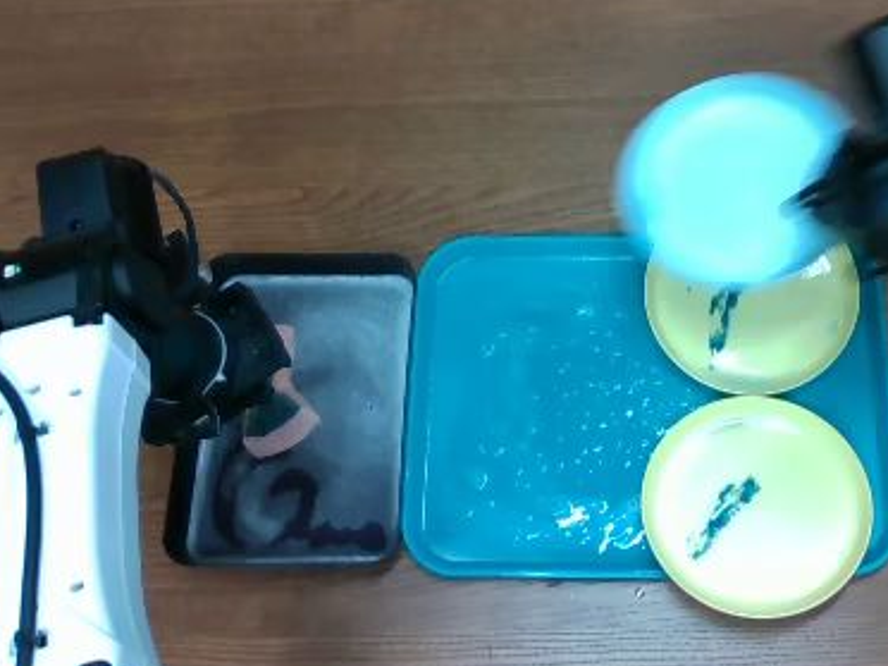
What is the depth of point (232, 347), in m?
0.682
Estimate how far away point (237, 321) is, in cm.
69.5
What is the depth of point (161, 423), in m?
0.684
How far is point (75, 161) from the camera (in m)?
0.594
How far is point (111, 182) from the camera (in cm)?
60.2
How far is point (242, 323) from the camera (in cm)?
69.4
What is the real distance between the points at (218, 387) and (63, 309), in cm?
17.8
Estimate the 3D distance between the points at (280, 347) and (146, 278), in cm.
14.6
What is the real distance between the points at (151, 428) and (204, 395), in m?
0.049
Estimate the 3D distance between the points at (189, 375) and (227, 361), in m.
0.038
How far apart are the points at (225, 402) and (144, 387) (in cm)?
15.9
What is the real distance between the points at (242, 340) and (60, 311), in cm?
19.2
